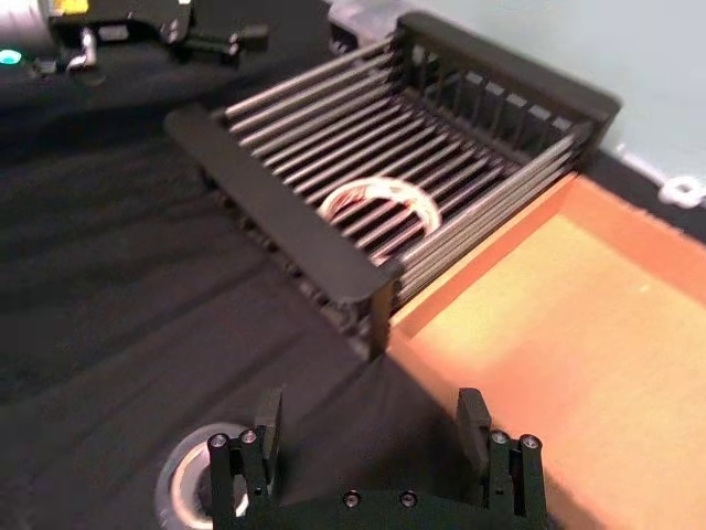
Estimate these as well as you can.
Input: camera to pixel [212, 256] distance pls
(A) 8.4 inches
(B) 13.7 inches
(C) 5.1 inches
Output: B
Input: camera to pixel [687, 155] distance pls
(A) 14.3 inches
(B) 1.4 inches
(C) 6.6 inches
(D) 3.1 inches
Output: A
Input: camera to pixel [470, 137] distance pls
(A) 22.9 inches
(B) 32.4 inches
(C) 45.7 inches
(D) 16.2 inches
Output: D
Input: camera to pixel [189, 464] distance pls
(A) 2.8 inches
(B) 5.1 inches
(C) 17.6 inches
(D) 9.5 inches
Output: D
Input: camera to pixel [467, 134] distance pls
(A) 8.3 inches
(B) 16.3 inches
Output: B
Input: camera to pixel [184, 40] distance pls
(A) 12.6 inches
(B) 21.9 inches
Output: A
